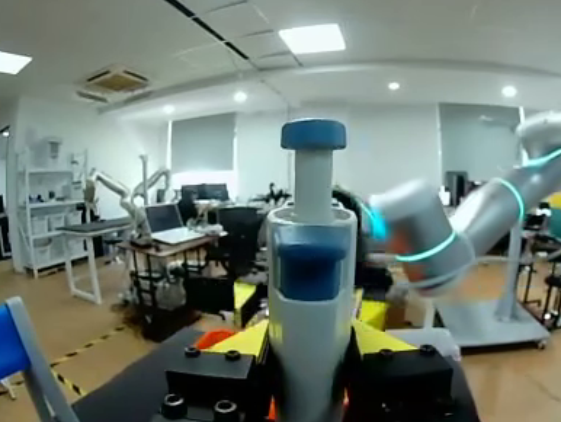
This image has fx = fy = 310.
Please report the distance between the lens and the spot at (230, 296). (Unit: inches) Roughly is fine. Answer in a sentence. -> Seen from the camera, the spot at (230, 296) lies at a depth of 66 inches.
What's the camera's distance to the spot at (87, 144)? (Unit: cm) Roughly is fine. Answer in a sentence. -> The range from the camera to the spot at (87, 144) is 443 centimeters.
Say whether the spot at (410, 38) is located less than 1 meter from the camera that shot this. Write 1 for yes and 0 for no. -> 0
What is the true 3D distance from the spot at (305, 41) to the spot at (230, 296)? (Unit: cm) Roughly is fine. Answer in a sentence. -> The spot at (305, 41) and the spot at (230, 296) sit about 253 centimeters from each other.
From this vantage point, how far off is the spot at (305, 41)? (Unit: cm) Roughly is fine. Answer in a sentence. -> The distance between the lens and the spot at (305, 41) is 280 centimeters.
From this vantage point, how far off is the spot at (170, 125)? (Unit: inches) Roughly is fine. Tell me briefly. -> The spot at (170, 125) sits 233 inches from the camera.
